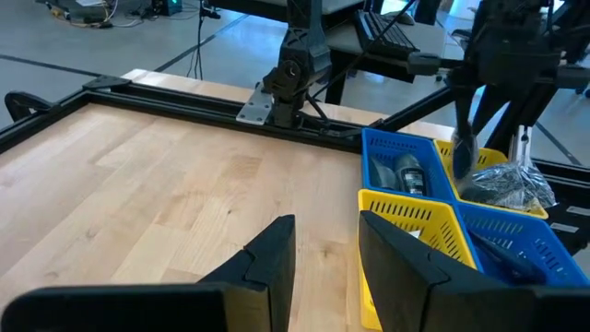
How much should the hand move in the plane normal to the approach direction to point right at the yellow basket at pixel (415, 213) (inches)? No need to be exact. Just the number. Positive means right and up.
5, -5
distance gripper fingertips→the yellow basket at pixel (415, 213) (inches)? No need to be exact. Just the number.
11
